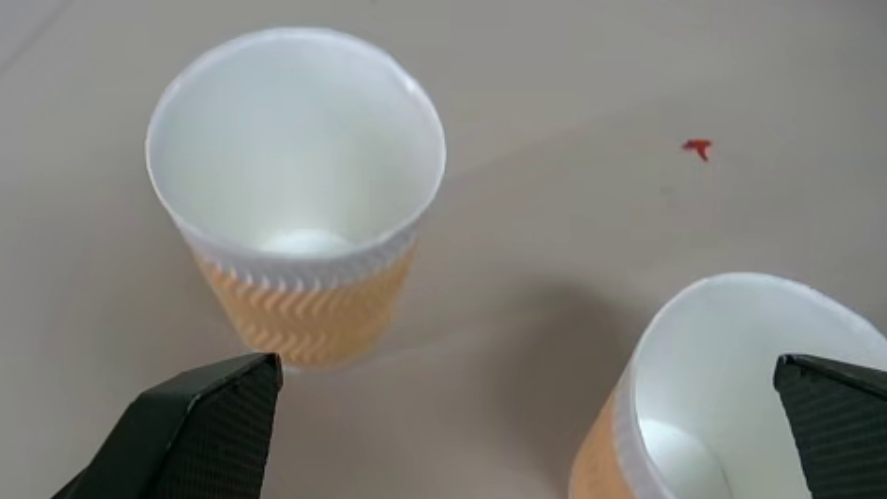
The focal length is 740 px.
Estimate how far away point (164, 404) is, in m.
0.076
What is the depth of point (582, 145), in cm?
30.7
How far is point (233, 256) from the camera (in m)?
0.174
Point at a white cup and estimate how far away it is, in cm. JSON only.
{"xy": [297, 149], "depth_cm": 22.9}
